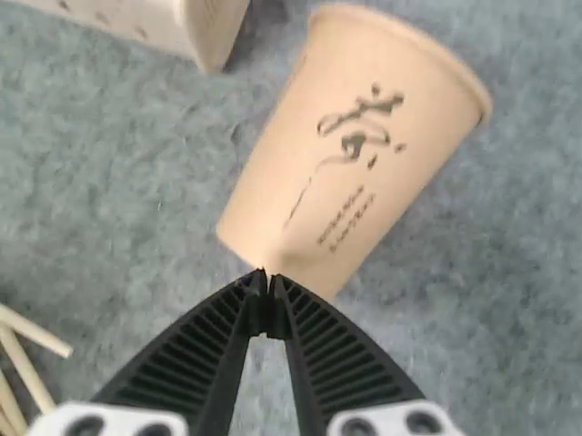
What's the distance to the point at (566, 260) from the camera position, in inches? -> 7.3
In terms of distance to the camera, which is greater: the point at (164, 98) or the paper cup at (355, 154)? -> point at (164, 98)
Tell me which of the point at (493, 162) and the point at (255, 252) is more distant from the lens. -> point at (493, 162)
